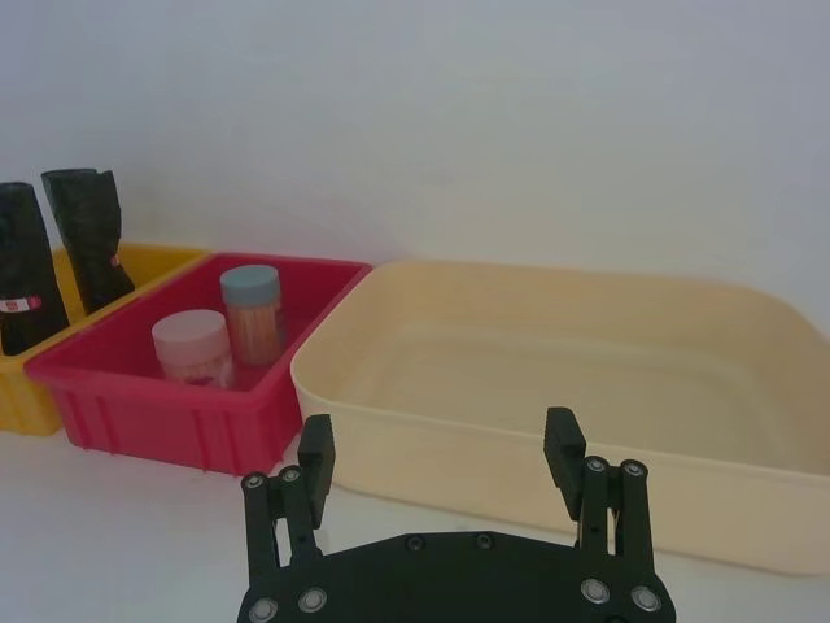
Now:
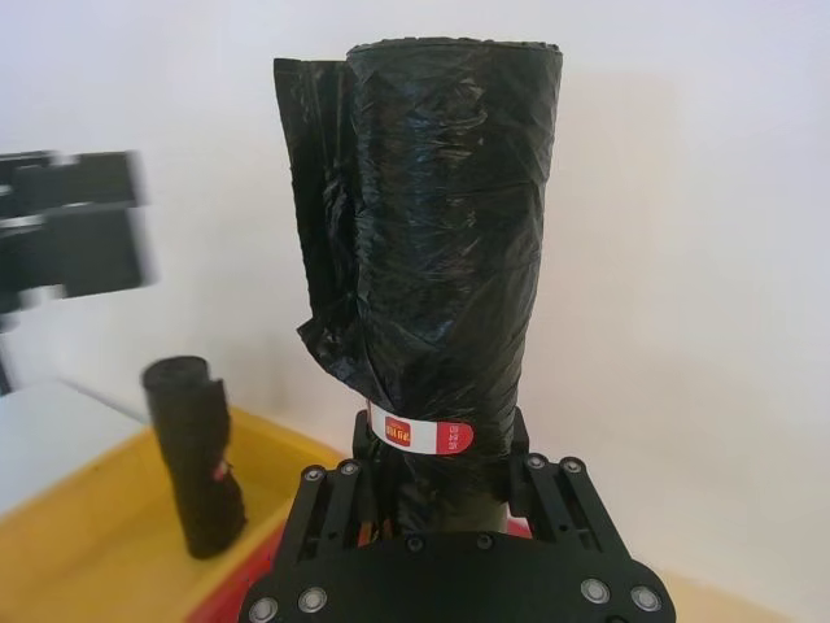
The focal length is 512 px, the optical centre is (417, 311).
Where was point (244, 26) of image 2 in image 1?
out of view
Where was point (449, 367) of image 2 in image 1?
moved
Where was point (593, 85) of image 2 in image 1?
out of view
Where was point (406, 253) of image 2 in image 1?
out of view
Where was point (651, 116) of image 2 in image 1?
out of view
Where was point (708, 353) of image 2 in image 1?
[422, 87]
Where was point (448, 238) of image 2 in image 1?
out of view
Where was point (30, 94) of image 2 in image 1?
out of view
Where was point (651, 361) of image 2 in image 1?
[395, 102]
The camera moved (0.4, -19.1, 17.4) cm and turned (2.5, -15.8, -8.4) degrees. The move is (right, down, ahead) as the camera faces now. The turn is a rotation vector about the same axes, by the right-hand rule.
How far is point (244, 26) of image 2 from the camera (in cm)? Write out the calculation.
Match in image 1: out of view, so can't triangulate
Depth ≈ 34.5 cm
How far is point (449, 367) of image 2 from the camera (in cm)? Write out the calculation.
Match in image 1: it moved, so can't triangulate
Depth ≈ 12.8 cm
